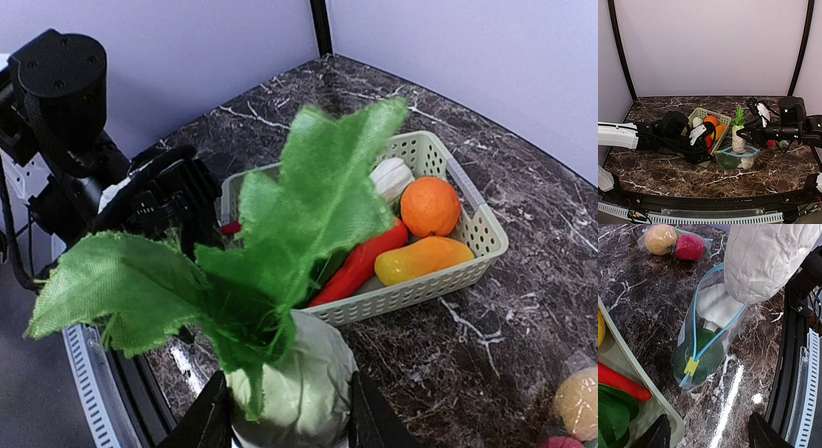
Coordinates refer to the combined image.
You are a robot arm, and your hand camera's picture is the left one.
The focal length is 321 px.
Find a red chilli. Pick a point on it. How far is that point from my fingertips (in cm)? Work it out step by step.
Where the fingertips would meet: pixel (291, 387), depth: about 9.4 cm
Red chilli: pixel (360, 266), depth: about 35.0 cm
Ahead = object depth - fingertip depth = 35.0 - 9.4 = 25.6 cm
Right of the fingertips: about 7.8 cm
Down from the fingertips: about -0.5 cm
Total distance = sqrt(ahead^2 + right^2 + down^2) = sqrt(25.6^2 + 7.8^2 + (-0.5)^2) = 26.8 cm
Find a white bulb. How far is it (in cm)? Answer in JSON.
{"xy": [390, 177], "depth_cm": 38.9}
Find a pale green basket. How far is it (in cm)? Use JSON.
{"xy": [497, 245], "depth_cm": 28.7}
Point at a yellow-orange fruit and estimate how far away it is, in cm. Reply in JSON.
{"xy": [420, 260], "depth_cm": 31.6}
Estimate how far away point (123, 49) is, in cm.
53.8
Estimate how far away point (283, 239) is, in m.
0.066
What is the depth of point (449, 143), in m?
0.496
